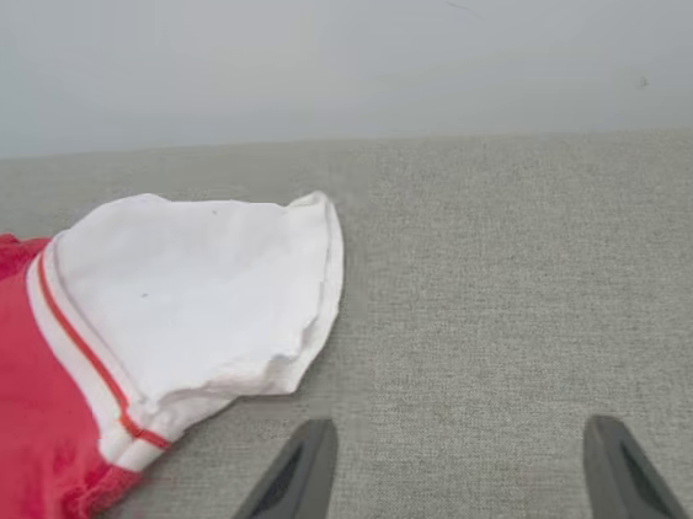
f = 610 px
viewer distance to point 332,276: 27.5 centimeters
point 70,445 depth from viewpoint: 22.8 centimeters
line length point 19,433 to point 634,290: 25.1 centimeters
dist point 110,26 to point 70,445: 37.8 centimeters
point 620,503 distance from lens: 7.8 centimeters
